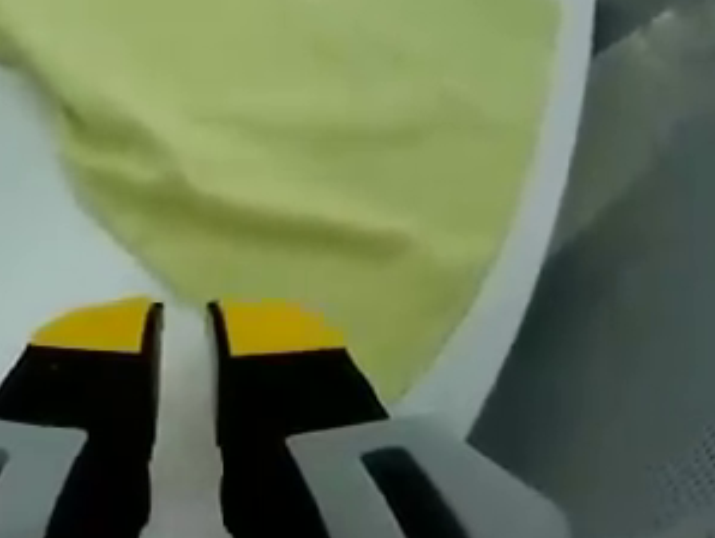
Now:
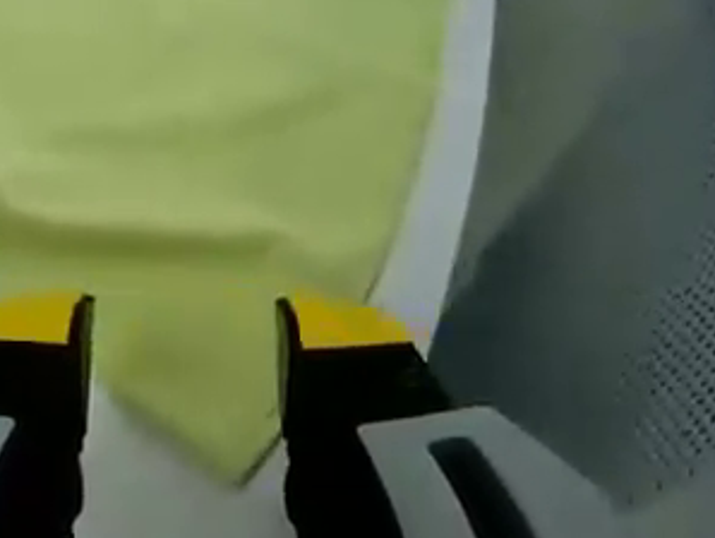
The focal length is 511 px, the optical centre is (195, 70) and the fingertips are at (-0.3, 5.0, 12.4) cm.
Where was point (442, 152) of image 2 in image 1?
[535, 190]
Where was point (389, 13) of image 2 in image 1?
[506, 57]
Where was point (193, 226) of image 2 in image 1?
[339, 223]
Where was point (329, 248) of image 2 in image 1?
[449, 260]
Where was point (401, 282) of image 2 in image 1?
[494, 298]
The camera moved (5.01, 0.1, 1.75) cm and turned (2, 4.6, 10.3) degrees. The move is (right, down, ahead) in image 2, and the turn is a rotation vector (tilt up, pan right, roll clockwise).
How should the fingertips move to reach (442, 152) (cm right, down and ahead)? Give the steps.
Same point in image 1: (535, 190)
Lens distortion: too large to triangulate
Depth ≈ 18.7 cm
Right of the camera ≈ 10.0 cm
Down from the camera ≈ 3.3 cm
From the fingertips = (right, down, depth) − fingertips = (10.0, 3.3, 18.7) − (-0.3, 5.0, 12.4) = (10.3, -1.7, 6.3) cm
Would closing now pinch that exact spot? no
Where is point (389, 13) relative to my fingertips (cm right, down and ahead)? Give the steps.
Same point in image 1: (506, 57)
Lens distortion: too large to triangulate
Depth ≈ 23.8 cm
Right of the camera ≈ 9.6 cm
Down from the camera ≈ -2.8 cm
From the fingertips = (right, down, depth) − fingertips = (9.6, -2.8, 23.8) − (-0.3, 5.0, 12.4) = (9.9, -7.8, 11.4) cm
Would closing now pinch that exact spot? no
